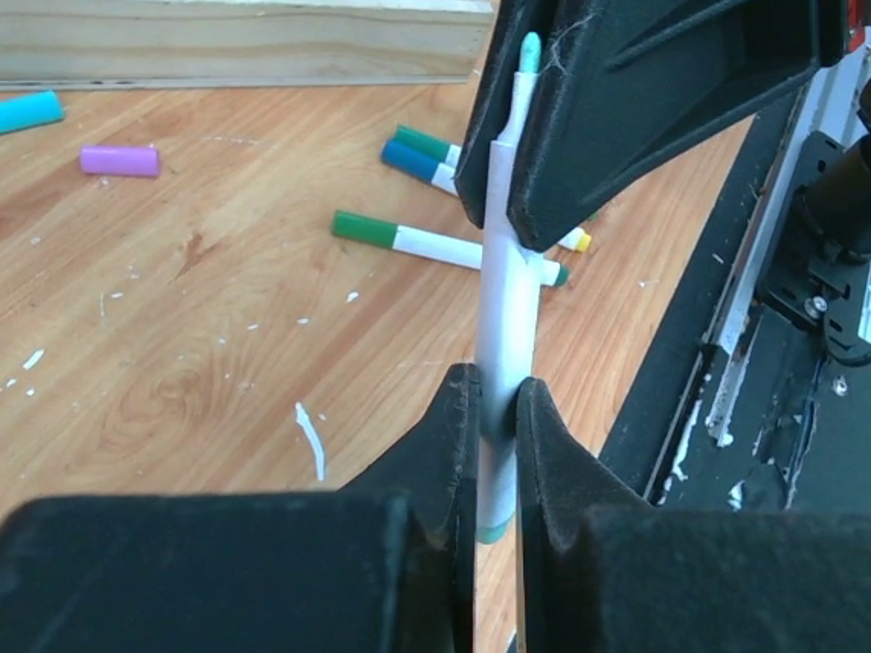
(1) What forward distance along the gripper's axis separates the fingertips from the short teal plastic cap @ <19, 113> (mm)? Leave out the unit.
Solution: 160
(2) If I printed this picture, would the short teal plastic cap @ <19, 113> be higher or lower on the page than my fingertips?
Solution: Higher
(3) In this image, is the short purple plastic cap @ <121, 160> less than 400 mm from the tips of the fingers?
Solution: Yes
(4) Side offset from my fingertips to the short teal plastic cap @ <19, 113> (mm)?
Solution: left by 213
